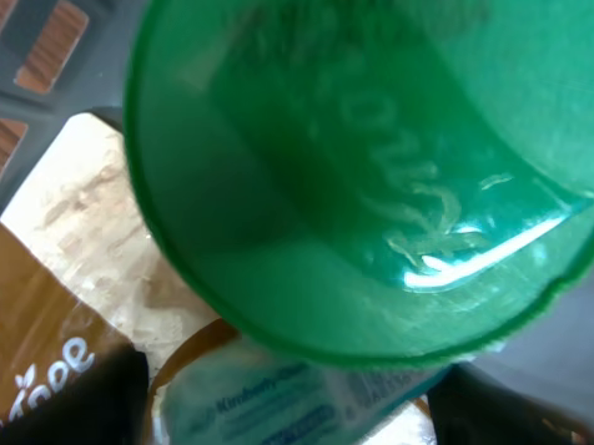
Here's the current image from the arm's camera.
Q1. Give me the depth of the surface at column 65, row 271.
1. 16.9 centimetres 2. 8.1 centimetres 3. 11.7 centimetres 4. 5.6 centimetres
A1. 3. 11.7 centimetres

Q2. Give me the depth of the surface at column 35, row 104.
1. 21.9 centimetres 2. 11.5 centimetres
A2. 2. 11.5 centimetres

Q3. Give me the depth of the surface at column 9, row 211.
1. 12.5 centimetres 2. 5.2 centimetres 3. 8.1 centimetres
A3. 1. 12.5 centimetres

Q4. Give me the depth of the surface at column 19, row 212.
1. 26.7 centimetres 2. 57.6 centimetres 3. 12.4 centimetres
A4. 3. 12.4 centimetres

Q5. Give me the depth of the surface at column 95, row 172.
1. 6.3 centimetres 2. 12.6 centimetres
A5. 2. 12.6 centimetres

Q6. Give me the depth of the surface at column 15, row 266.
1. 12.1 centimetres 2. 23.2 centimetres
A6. 1. 12.1 centimetres

